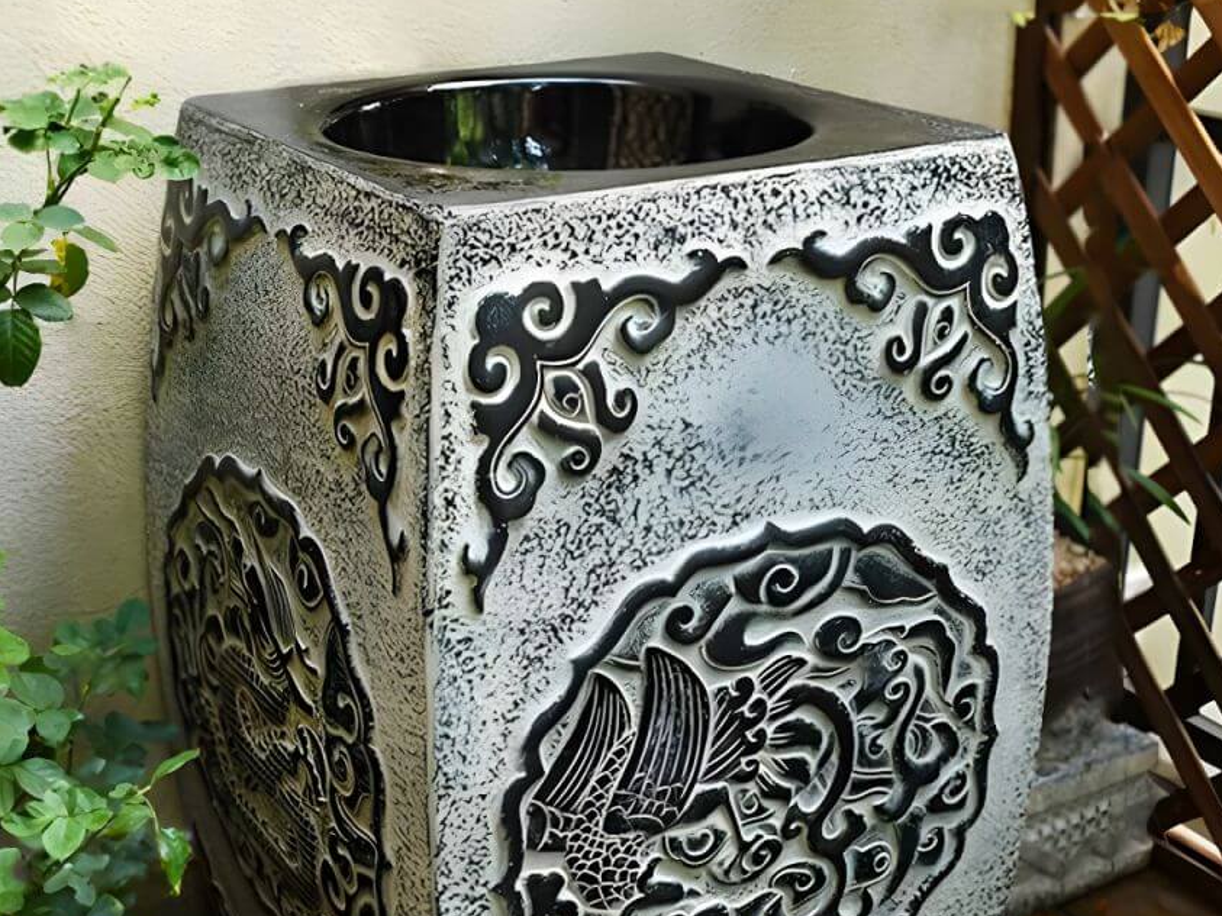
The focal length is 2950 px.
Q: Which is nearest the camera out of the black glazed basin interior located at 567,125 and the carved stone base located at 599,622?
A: The carved stone base
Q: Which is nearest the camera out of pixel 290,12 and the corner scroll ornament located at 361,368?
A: The corner scroll ornament located at 361,368
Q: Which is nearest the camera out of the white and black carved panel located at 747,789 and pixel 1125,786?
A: The white and black carved panel located at 747,789
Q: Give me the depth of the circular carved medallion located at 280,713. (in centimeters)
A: Roughly 193.0 centimeters
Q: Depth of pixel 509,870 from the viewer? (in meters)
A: Roughly 1.800 meters
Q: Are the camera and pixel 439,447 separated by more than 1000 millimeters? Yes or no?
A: Yes
